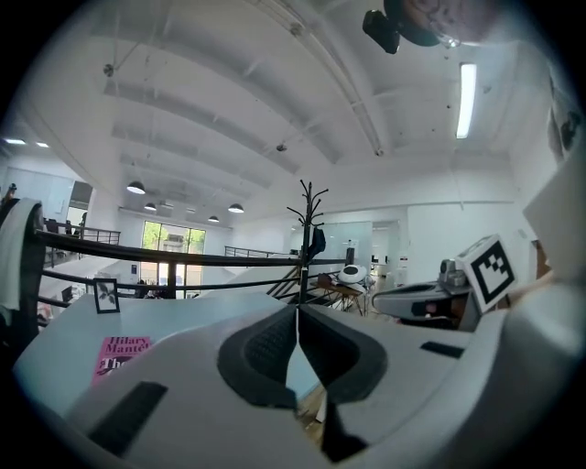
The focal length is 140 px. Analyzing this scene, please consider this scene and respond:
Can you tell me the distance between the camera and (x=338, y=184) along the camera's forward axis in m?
3.370

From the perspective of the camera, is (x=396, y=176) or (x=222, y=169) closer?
(x=396, y=176)

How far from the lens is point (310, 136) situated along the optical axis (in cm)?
263.0

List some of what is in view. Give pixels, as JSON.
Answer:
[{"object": "pink book", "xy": [120, 356]}]

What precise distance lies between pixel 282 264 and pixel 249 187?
4632 millimetres

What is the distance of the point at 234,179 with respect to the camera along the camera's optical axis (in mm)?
4625

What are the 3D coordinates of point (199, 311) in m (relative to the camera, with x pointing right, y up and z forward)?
(-0.501, -0.404, 0.580)

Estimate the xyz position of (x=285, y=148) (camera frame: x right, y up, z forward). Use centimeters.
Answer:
(-18.0, 158.2, 228.2)

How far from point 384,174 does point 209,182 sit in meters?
5.678

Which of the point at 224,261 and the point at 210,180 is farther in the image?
the point at 210,180

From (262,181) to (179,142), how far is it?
299.1 cm

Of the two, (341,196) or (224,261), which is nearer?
(224,261)

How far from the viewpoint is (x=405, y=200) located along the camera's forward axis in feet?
7.479

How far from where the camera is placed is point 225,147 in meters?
3.160

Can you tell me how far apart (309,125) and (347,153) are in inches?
52.04

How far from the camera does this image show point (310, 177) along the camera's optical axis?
158.43 inches

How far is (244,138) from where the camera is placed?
2951mm

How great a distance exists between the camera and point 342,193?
3.240 metres
